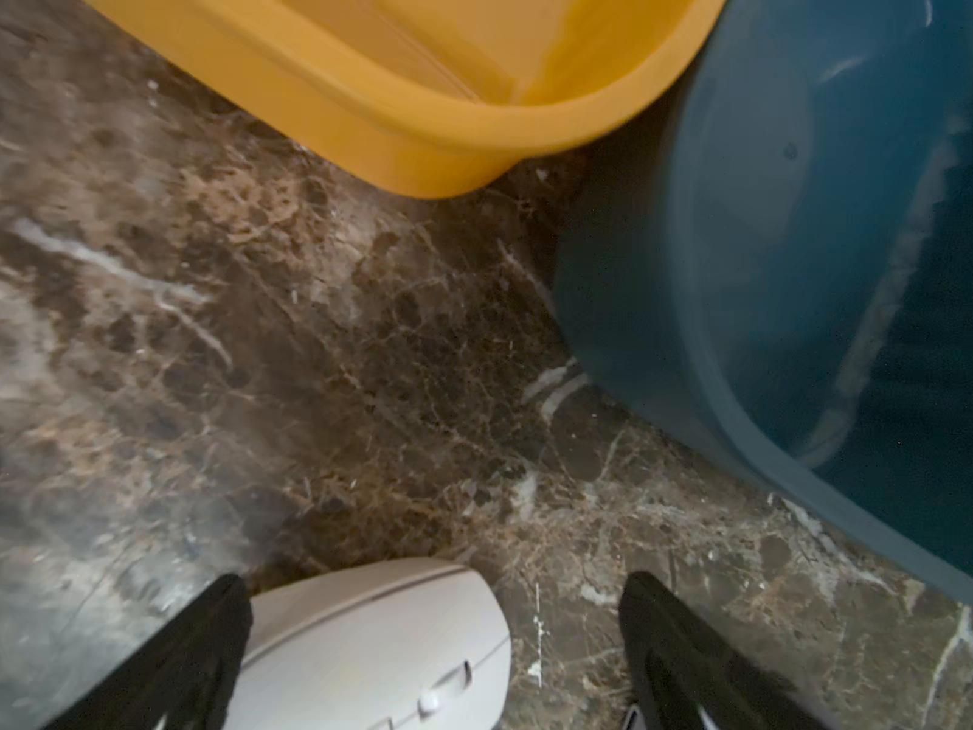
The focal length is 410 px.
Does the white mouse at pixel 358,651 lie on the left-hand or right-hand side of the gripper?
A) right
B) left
B) left
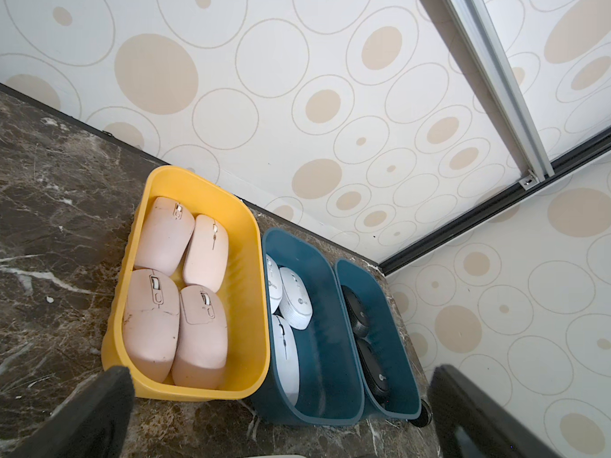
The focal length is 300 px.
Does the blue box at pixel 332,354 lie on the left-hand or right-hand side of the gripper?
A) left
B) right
B) right
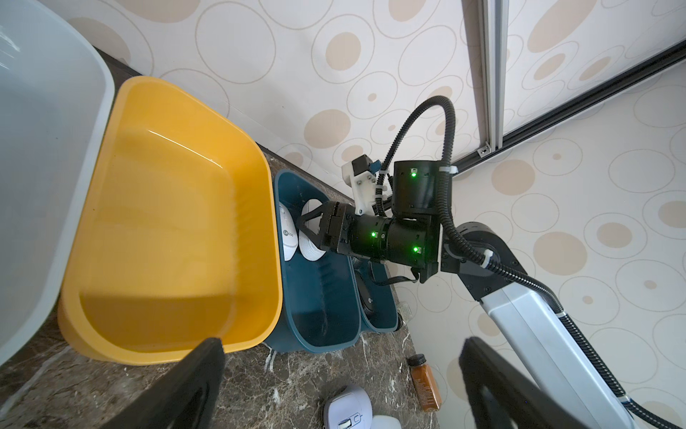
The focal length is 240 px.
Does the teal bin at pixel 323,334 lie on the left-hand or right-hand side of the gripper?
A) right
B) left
B) left
